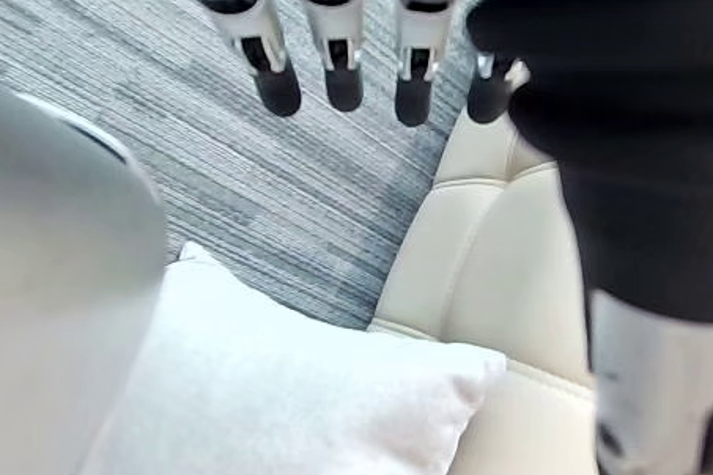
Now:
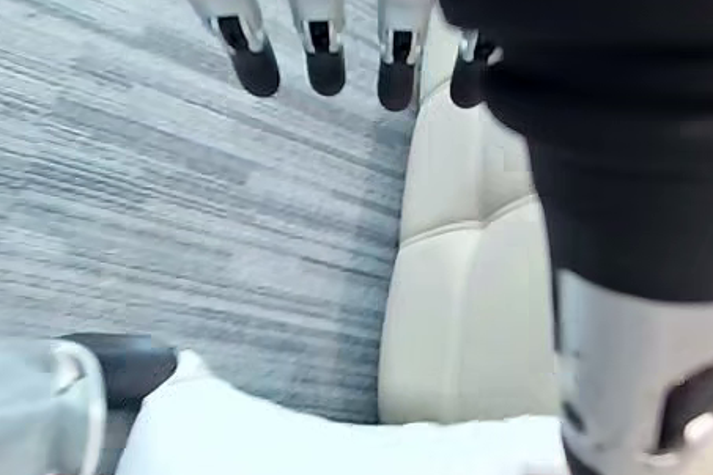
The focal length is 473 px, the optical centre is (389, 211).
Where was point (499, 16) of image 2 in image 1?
on the gripper
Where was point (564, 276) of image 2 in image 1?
on the gripper
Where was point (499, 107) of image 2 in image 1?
on the gripper
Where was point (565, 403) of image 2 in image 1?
on the gripper
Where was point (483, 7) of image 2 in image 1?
on the gripper
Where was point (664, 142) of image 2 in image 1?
on the gripper
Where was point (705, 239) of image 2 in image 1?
on the gripper
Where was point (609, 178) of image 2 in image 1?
on the gripper
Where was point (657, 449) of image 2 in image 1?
on the gripper
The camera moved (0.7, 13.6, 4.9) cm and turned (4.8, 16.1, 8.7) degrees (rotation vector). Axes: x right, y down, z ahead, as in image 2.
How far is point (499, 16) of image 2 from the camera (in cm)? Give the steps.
Same point in image 1: it moves with the camera, so can't triangulate
Depth ~ 5.3 cm
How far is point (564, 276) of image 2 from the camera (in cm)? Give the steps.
Same point in image 1: it moves with the camera, so can't triangulate
Depth ~ 7.1 cm
